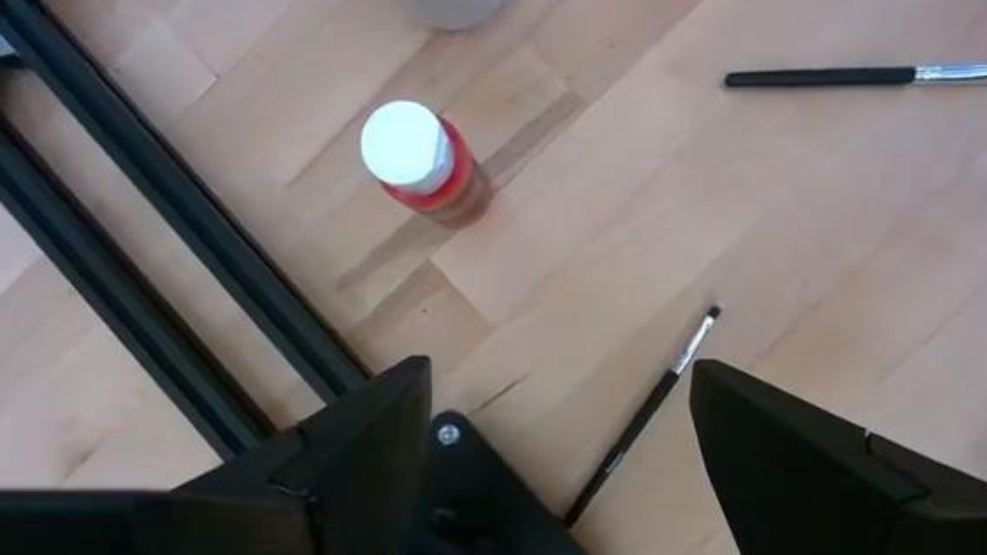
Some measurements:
fingertip advance needed to reach the thin dark brush at 645,413:
0.13 m
the small red white-lidded pot at 410,151 up/down from approach axis (gripper frame):
Up by 0.03 m
depth at the small red white-lidded pot at 410,151:
0.18 m
gripper-frame in-plane gripper move to the thin dark brush at 645,413:
Right by 0.05 m, down by 0.09 m
